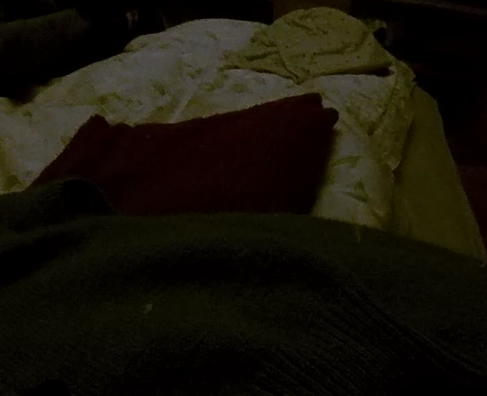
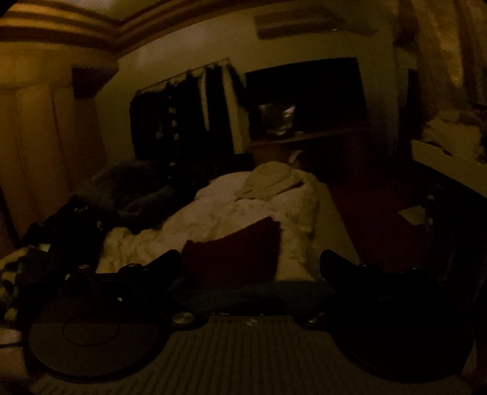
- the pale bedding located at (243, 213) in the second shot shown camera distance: 30.6 in
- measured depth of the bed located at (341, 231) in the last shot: 29.4 in
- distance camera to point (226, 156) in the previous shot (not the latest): 17.2 in
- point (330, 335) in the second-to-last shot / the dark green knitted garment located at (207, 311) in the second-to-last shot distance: 1.4 in
